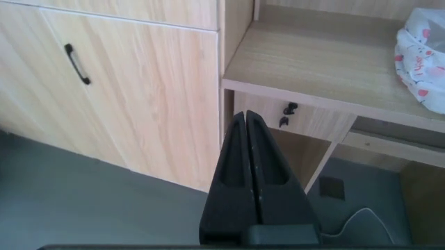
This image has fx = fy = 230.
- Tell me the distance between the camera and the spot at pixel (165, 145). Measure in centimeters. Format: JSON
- {"result_cm": 76.4}
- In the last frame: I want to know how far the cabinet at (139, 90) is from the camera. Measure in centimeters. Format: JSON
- {"result_cm": 60.1}
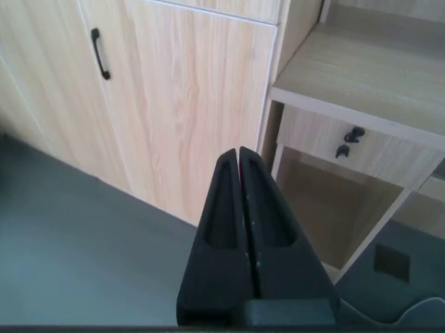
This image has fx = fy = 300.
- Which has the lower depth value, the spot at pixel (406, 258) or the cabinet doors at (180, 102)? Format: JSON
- {"result": "cabinet doors at (180, 102)"}
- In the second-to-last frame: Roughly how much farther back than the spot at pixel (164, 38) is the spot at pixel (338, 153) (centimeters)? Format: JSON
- {"result_cm": 65.3}
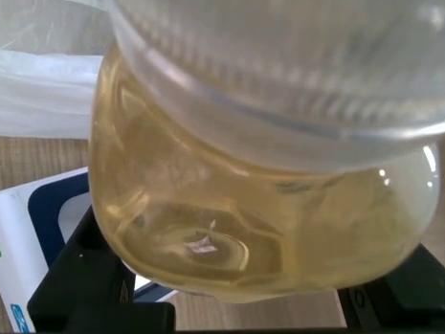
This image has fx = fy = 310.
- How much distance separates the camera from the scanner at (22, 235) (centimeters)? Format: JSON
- {"result_cm": 15.7}
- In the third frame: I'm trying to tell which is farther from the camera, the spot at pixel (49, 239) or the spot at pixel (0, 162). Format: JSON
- {"result": "spot at pixel (0, 162)"}
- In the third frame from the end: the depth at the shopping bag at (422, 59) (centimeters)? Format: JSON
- {"result_cm": 46.1}
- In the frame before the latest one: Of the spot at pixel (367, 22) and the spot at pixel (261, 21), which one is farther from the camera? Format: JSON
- {"result": "spot at pixel (367, 22)"}
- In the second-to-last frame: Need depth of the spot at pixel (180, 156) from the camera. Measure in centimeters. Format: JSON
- {"result_cm": 79.1}
